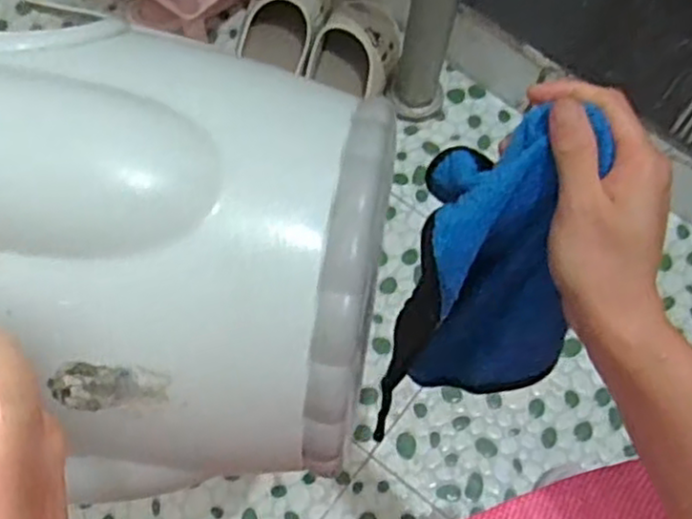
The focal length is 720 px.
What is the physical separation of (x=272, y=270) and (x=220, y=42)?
0.848 m

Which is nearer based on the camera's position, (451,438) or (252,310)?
(252,310)

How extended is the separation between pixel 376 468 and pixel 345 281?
1.860 feet

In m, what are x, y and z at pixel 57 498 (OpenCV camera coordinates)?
(-0.123, 0.102, 0.308)

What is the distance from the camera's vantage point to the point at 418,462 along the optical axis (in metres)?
0.866

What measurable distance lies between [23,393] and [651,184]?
0.299 meters

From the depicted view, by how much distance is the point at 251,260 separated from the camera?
346 mm

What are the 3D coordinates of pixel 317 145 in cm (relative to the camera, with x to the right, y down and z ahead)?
(-1.5, -6.1, 38.3)

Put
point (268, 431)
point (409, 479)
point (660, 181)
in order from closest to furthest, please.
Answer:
point (660, 181)
point (268, 431)
point (409, 479)

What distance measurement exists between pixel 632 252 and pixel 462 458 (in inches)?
23.35

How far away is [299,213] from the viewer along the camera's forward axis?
0.355 m

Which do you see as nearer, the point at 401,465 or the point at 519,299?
the point at 519,299

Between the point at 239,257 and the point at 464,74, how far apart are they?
0.818 metres

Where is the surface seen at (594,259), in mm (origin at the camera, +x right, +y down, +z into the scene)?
(119, 0, 341)

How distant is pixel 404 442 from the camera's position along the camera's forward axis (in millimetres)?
876

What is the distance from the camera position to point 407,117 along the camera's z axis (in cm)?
104.2

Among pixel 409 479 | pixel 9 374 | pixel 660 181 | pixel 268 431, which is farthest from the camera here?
pixel 409 479

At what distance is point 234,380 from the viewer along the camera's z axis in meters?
0.356

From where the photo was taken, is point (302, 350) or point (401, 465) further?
point (401, 465)

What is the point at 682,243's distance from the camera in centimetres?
97.7

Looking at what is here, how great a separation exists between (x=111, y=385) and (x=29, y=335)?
4.5cm

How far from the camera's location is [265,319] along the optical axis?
0.349 meters

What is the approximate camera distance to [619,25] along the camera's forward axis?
3.634ft
